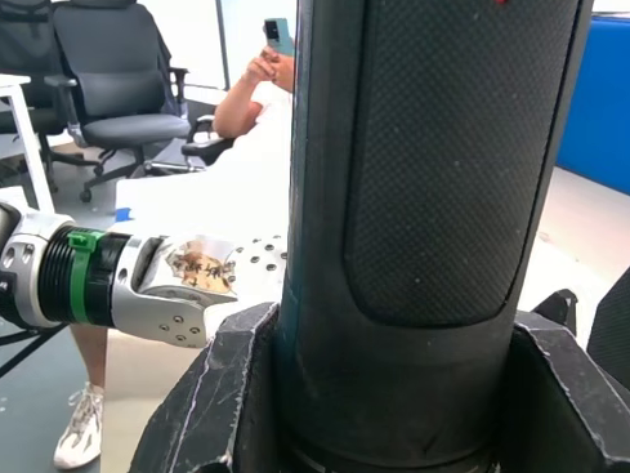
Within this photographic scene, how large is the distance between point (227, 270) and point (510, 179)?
0.224 m

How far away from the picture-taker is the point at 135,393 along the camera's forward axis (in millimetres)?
304

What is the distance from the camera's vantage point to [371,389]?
0.066 m

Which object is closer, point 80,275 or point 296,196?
point 296,196

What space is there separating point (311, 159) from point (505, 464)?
0.056 m

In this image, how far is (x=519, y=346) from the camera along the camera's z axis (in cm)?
7.3

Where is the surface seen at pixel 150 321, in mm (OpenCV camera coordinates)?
(-88, 46, 275)

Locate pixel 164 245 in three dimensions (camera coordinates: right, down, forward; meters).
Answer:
(-0.082, 0.005, 0.281)

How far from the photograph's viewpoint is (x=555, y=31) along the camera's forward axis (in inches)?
2.16

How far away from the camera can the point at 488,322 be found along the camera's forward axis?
0.209 ft

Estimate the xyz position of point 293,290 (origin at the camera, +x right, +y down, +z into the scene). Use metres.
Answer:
(-0.003, 0.007, 0.069)

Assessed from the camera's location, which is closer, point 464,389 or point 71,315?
point 464,389

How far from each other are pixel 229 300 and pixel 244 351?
198 millimetres

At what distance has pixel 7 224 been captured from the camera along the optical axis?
28.5 centimetres

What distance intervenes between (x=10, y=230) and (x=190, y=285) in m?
0.107

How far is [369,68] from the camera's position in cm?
5.6

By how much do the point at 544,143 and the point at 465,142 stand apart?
11 millimetres

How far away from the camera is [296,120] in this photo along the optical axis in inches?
2.51

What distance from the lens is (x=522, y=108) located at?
0.056m

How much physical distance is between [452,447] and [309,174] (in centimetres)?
4.4

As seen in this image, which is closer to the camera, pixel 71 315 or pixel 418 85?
pixel 418 85
